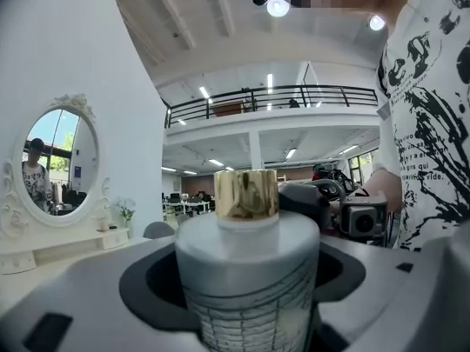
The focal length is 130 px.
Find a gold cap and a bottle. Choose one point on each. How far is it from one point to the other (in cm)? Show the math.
Gold cap: at (245, 196), depth ~ 6.9 cm
Bottle: at (248, 260), depth ~ 5.1 cm
Gap across the image ~ 2.6 cm
Depth gap = 6.9 - 5.1 = 1.8 cm
Straight-line distance = sqrt(gap across the image**2 + depth gap**2) = sqrt(2.6**2 + 1.8**2) = 3.2 cm
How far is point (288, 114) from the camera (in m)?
2.957
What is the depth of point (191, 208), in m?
5.999
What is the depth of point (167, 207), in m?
5.369
